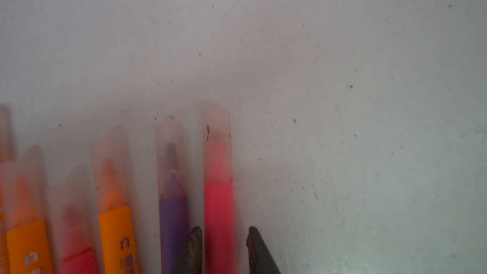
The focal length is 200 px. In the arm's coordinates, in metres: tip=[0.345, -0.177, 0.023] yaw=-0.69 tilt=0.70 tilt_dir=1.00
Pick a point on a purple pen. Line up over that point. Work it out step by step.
Purple pen: at (172, 220)
Spot straight below the gripper: (223, 239)
Offset right in the picture: about -0.025 m
Offset up in the picture: about 0.008 m
Picture right, in the arm's axes = (cos(yaw), sin(yaw)) = (cos(-0.69), sin(-0.69)) = (0.771, -0.637)
Picture up, in the arm's axes = (-sin(yaw), cos(yaw)) = (0.637, 0.771)
Move = offset right * picture right + offset up * picture up = -0.025 * (0.771, -0.637) + 0.008 * (0.637, 0.771) = (-0.014, 0.022) m
Goal = tip + move = (0.345, -0.177) + (-0.014, 0.022) = (0.331, -0.155) m
Length of the move = sqrt((-0.014)^2 + 0.022^2) = 0.026 m
Already lined up (within 0.02 m)? 0.026 >= 0.02, so no
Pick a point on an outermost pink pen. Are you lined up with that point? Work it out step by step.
Outermost pink pen: at (218, 204)
Spot straight below the gripper: (223, 239)
Offset right in the picture: about -0.002 m
Offset up in the picture: about 0.015 m
Picture right, in the arm's axes = (cos(yaw), sin(yaw)) = (cos(-0.69), sin(-0.69)) = (0.771, -0.637)
Picture up, in the arm's axes = (-sin(yaw), cos(yaw)) = (0.637, 0.771)
Move = offset right * picture right + offset up * picture up = -0.002 * (0.771, -0.637) + 0.015 * (0.637, 0.771) = (0.008, 0.013) m
Goal = tip + move = (0.345, -0.177) + (0.008, 0.013) = (0.353, -0.164) m
Length of the move = sqrt(0.008^2 + 0.013^2) = 0.015 m
Lined up (within 0.02 m)? 0.015 < 0.02, so yes
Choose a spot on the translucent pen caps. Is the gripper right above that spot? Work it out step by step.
Translucent pen caps: at (108, 161)
Spot straight below the gripper: (223, 239)
Offset right in the picture: about -0.068 m
Offset up in the picture: about 0.036 m
Picture right, in the arm's axes = (cos(yaw), sin(yaw)) = (cos(-0.69), sin(-0.69)) = (0.771, -0.637)
Picture up, in the arm's axes = (-sin(yaw), cos(yaw)) = (0.637, 0.771)
Move = offset right * picture right + offset up * picture up = -0.068 * (0.771, -0.637) + 0.036 * (0.637, 0.771) = (-0.029, 0.071) m
Goal = tip + move = (0.345, -0.177) + (-0.029, 0.071) = (0.316, -0.106) m
Length of the move = sqrt((-0.029)^2 + 0.071^2) = 0.077 m
Lined up (within 0.02 m)? 0.077 >= 0.02, so no
